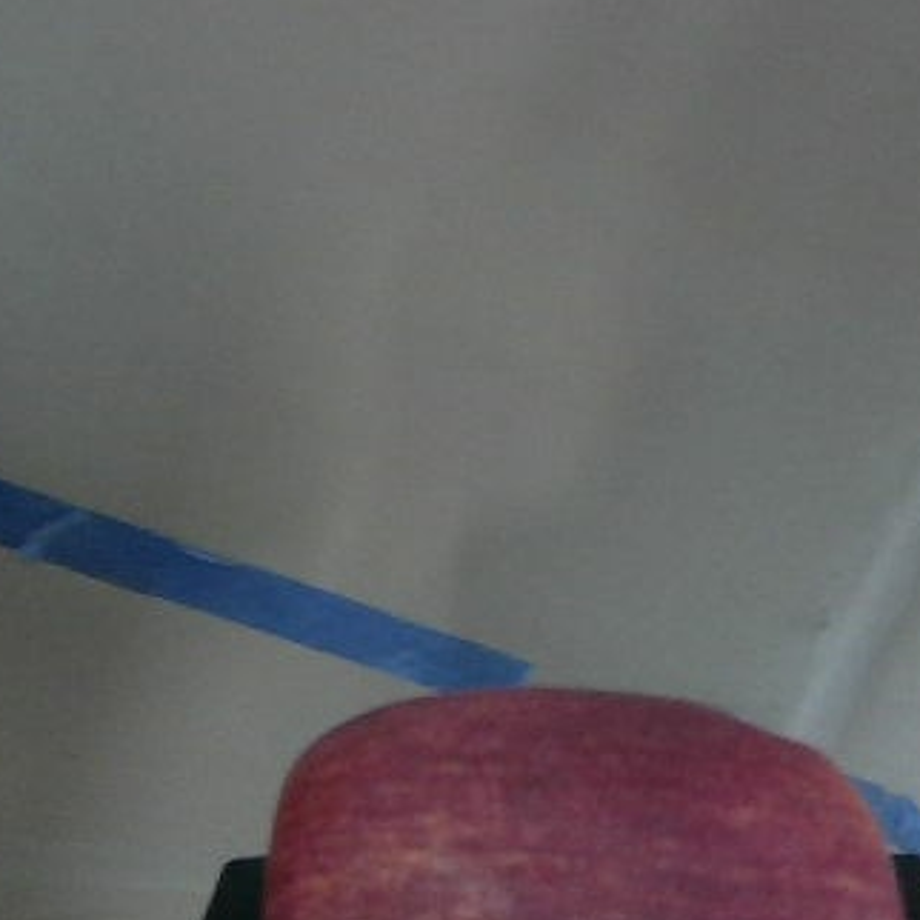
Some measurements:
What's the distance to the red blocky apple from the camera position? Answer: 13 cm
In the image seen by the wrist camera, must the arm shift upward or downward to aim at the red blocky apple? Answer: up
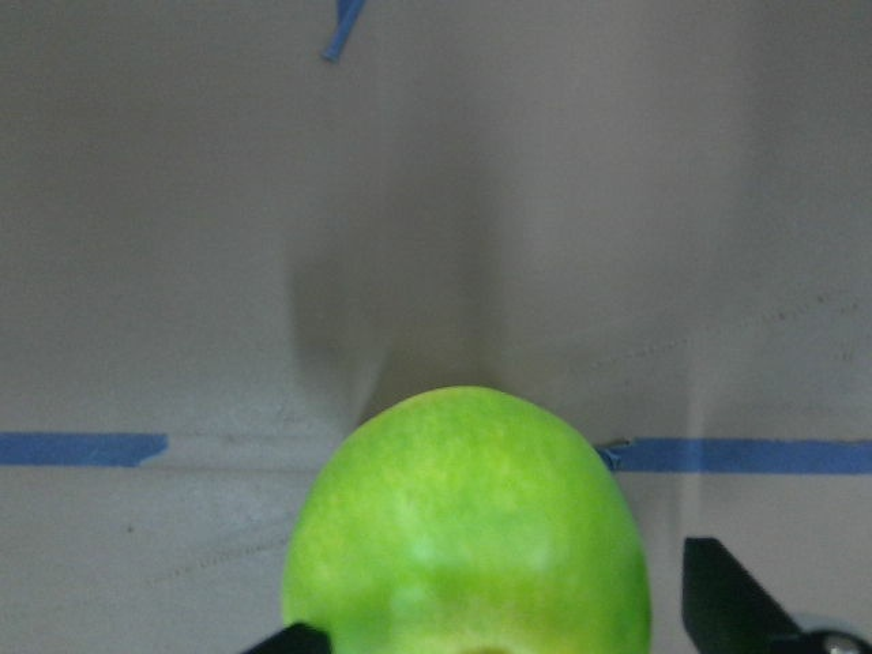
What's the distance to the green apple from the camera position? Answer: 12 cm
In the image seen by the wrist camera, must the arm shift upward or downward to aim at the green apple? Answer: up
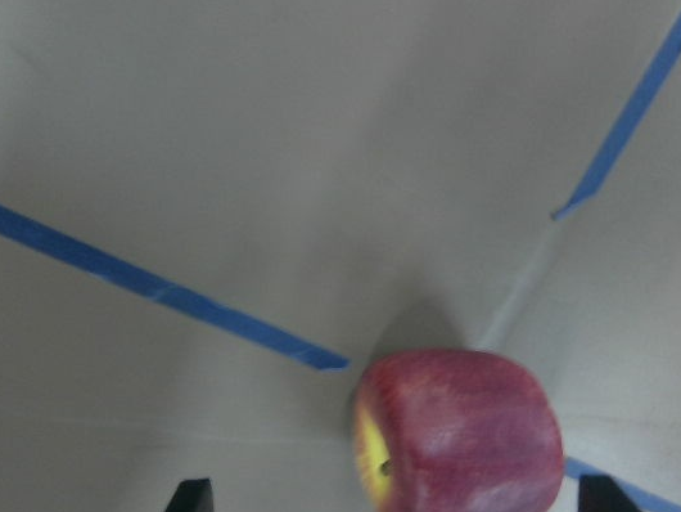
What's the distance to the red blocky apple from the camera position? Answer: 21 cm
